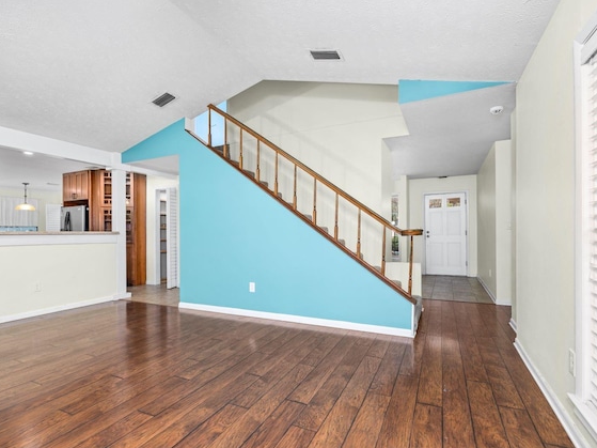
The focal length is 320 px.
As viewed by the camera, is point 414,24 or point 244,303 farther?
point 244,303

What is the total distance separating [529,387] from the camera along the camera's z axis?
80.1 inches

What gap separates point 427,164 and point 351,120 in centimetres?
209

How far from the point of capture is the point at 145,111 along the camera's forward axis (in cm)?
400

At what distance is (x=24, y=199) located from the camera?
8608 mm

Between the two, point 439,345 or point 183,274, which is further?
point 183,274

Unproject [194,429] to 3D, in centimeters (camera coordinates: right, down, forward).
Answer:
(-53, 106, 165)

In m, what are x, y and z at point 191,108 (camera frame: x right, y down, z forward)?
(-1.40, -1.51, 4.18)

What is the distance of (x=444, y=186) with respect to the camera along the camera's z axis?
23.3 feet

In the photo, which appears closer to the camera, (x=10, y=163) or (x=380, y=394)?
(x=380, y=394)

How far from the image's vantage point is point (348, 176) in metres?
4.31

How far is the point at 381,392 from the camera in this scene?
200 cm

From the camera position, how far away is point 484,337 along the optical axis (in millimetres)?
2997

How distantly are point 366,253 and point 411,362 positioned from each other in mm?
1911

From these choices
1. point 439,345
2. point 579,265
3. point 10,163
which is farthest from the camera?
point 10,163

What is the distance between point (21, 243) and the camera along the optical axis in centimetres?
388

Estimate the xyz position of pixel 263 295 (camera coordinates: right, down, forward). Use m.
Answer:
(-0.42, 0.85, 3.77)

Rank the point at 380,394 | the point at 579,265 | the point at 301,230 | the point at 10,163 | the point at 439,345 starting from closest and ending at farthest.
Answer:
the point at 579,265 < the point at 380,394 < the point at 439,345 < the point at 301,230 < the point at 10,163

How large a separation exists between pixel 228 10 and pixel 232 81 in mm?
1472

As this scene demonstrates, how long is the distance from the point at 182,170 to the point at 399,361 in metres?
3.54

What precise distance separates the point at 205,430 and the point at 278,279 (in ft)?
6.90

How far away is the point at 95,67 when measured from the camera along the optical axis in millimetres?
3090

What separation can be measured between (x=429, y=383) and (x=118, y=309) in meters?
3.90
